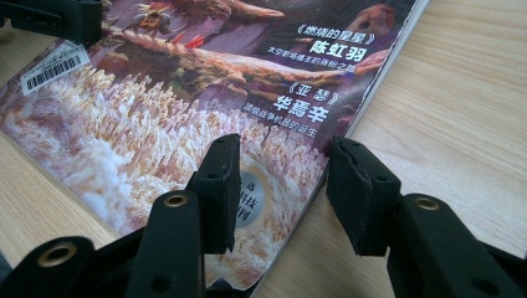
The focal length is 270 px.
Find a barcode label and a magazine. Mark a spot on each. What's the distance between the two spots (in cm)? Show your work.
Barcode label: at (62, 65), depth ≈ 16.9 cm
Magazine: at (204, 70), depth ≈ 13.0 cm
Gap across the image ≈ 9.9 cm
Depth gap = 16.9 - 13.0 = 3.9 cm
Total distance = √(gap across the image² + depth gap²) = √(9.9² + 3.9²) = 10.6 cm
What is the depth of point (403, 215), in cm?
6.4
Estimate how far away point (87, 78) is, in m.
0.158
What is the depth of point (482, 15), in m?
0.142
